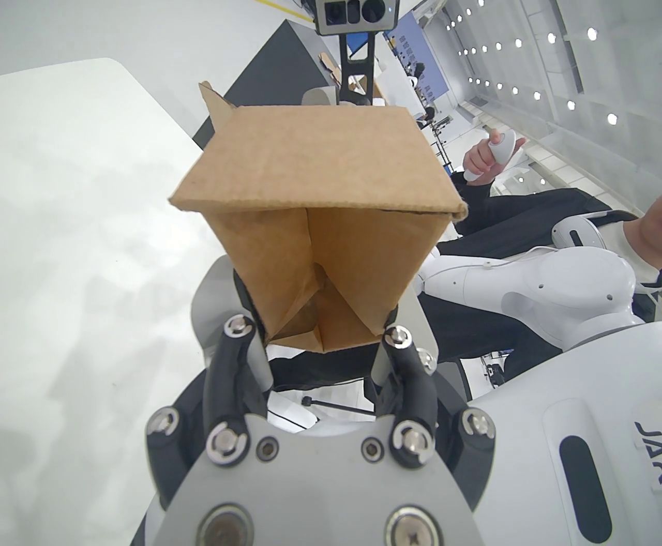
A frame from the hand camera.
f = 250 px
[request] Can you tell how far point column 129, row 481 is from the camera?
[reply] roughly 30.6 cm
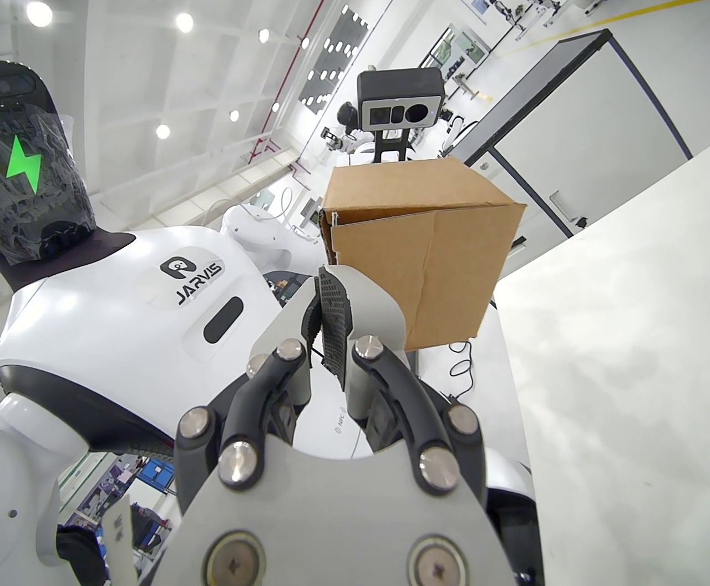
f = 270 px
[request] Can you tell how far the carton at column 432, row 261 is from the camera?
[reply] roughly 14.6 cm
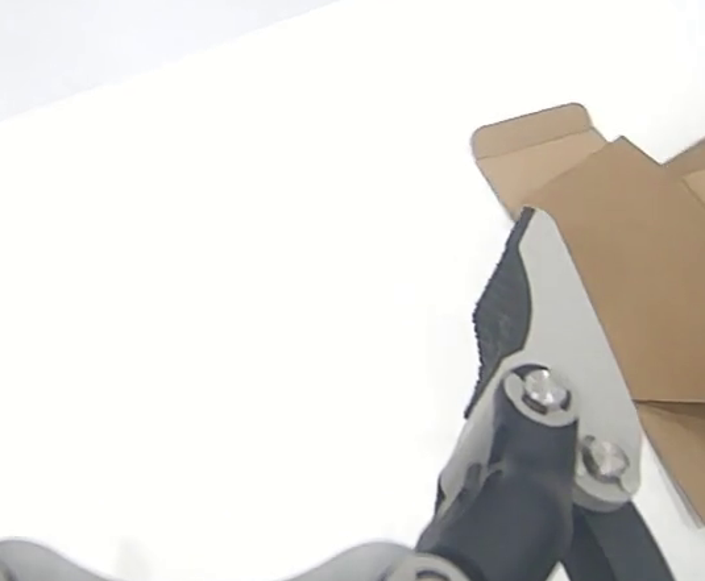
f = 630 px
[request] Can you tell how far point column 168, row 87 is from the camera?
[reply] roughly 45.8 cm
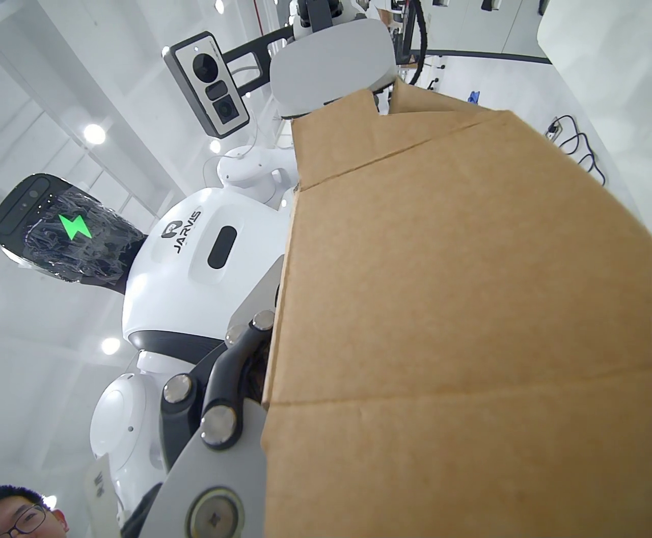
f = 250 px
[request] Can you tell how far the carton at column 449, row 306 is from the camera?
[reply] roughly 6.4 cm
